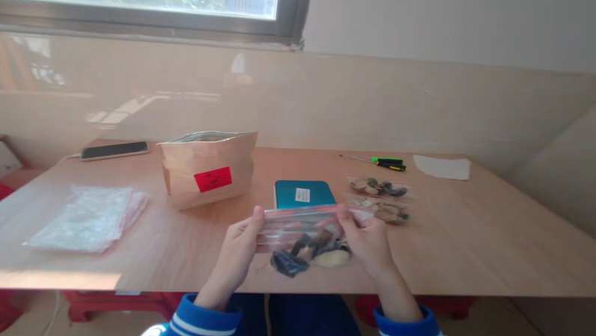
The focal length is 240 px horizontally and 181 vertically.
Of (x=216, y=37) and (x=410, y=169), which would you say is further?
(x=410, y=169)

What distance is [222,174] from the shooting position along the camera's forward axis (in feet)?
1.441

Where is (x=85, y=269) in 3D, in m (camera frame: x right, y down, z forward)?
(-0.327, 0.207, 0.353)

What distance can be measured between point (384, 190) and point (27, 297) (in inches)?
43.92

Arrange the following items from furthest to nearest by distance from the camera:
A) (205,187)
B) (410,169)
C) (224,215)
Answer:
(410,169), (224,215), (205,187)

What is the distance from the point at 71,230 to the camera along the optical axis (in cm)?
38.3

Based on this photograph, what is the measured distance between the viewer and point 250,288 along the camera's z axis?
382 mm

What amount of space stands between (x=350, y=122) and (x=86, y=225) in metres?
0.760

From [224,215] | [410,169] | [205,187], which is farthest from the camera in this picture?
[410,169]

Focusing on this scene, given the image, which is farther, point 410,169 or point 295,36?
point 410,169

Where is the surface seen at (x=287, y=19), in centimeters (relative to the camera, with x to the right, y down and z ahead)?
(-2.4, -45.4, 51.0)

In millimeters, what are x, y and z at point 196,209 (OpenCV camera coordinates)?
(-218, 118, 502)

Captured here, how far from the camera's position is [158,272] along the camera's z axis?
0.371 metres

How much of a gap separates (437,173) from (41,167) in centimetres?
124.2

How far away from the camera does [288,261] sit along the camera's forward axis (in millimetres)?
314

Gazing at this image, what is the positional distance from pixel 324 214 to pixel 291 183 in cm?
23.5

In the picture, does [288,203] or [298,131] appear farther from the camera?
[298,131]

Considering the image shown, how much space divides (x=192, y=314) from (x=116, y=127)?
2.752 ft

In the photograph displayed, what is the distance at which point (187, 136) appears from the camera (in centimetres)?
37.6

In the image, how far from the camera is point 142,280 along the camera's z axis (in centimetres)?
35.6

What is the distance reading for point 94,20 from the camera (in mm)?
466

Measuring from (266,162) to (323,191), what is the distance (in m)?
0.232

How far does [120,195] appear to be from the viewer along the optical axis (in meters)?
0.477
